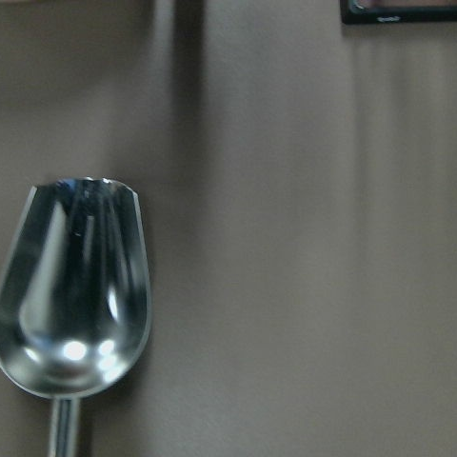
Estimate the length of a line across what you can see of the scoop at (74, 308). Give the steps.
Actual span: about 14.8 cm
Edges: (46, 399), (114, 181)
Apparent span = sqrt((114 - 46)^2 + (399 - 181)^2) = 228 px
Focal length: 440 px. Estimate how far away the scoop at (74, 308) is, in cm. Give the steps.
Distance = focal length * actual span / apparent span = 440 * 14.8 / 228 = 28.6 cm
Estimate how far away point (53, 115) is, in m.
0.322
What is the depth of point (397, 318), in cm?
33.3
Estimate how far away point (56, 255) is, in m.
0.293
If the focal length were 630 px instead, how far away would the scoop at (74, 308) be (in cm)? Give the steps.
Distance = focal length * actual span / apparent span = 630 * 14.8 / 228 = 40.9 cm
